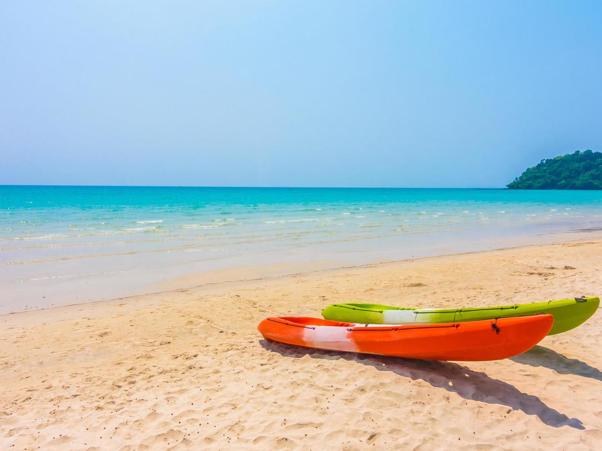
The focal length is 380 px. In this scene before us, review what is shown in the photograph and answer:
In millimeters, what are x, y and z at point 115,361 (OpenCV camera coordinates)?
(-2461, 1813, 5025)

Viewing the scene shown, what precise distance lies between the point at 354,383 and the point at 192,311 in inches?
153

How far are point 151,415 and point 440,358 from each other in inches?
122

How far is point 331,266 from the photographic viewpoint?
35.9 feet

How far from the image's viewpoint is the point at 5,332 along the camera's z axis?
19.9ft

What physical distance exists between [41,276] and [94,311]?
12.0 feet

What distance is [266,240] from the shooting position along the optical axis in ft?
51.4

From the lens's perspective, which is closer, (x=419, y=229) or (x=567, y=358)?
(x=567, y=358)

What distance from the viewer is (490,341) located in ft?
12.8

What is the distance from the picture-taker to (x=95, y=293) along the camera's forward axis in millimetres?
8251

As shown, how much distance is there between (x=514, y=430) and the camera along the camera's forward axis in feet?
10.8

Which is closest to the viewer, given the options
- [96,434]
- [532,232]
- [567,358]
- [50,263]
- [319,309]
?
[96,434]

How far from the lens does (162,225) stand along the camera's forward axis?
68.3ft

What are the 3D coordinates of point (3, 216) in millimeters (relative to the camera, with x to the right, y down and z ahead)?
(-19865, -559, 25345)

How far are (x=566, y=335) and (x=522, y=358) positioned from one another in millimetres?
1170

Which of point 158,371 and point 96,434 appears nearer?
point 96,434

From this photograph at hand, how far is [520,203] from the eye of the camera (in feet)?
161

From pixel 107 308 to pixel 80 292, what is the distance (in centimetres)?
149

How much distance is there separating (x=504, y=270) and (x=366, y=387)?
24.0 feet

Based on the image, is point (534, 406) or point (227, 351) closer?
point (534, 406)

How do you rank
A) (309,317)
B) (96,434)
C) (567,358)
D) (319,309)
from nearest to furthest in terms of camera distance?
(96,434)
(567,358)
(309,317)
(319,309)

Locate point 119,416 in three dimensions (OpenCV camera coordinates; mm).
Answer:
(-1781, 1880, 3718)

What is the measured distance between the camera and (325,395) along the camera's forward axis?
13.0 feet
